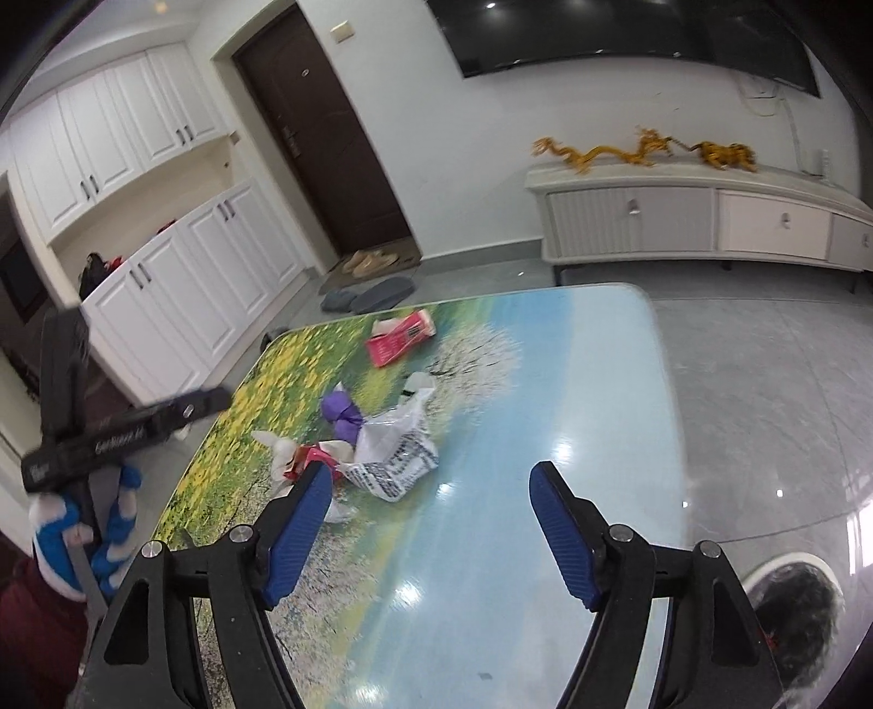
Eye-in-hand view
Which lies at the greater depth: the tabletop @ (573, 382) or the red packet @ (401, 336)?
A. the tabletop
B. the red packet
B.
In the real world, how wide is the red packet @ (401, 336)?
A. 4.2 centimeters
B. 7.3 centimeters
A.
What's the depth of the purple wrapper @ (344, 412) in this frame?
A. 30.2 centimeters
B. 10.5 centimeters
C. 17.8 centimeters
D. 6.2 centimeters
A.
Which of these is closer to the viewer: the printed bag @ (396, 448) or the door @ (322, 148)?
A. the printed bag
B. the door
A.
